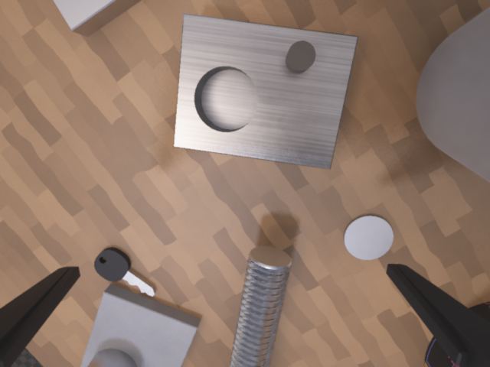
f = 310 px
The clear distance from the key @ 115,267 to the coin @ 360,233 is 11 centimeters.
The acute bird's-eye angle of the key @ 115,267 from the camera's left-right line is 38 deg.
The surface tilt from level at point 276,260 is 90 deg.
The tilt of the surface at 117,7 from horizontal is 90 deg.
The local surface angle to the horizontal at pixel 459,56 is 81 deg.
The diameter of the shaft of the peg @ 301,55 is 1 centimeter.
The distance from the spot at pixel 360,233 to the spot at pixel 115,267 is 13 centimeters.
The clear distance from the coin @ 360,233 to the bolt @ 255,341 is 3 centimeters.
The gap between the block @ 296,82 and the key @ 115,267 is 7 centimeters.
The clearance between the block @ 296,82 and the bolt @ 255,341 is 4 centimeters.
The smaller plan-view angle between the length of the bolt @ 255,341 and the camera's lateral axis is 81 deg.
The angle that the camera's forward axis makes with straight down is 15 deg.
